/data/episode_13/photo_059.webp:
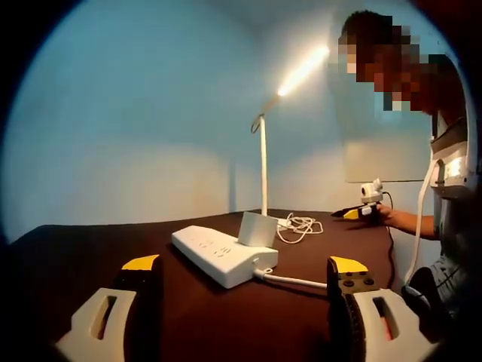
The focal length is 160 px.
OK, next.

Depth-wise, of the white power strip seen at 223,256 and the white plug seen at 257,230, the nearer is the white power strip.
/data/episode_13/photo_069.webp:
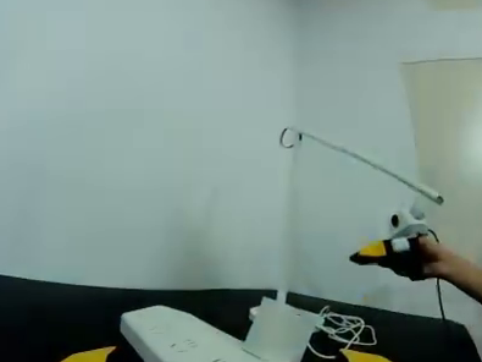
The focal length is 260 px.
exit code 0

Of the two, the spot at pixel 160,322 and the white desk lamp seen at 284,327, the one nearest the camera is the white desk lamp seen at 284,327.
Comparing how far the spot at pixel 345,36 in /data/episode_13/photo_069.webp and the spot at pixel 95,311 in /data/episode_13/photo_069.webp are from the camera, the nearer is the spot at pixel 95,311 in /data/episode_13/photo_069.webp.
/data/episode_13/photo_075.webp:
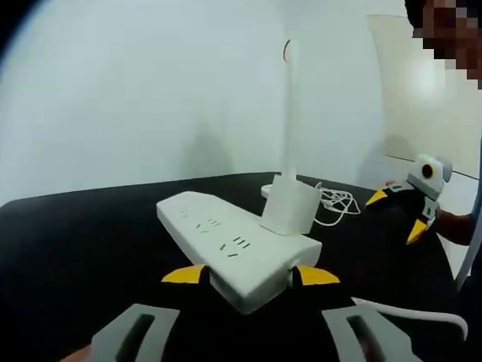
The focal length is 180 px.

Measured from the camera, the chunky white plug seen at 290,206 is 6 in away.
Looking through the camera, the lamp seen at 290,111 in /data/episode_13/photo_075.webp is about 17 in away.
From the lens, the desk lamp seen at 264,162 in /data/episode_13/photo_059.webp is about 21 in away.
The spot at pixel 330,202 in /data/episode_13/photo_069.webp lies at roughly 35 in from the camera.
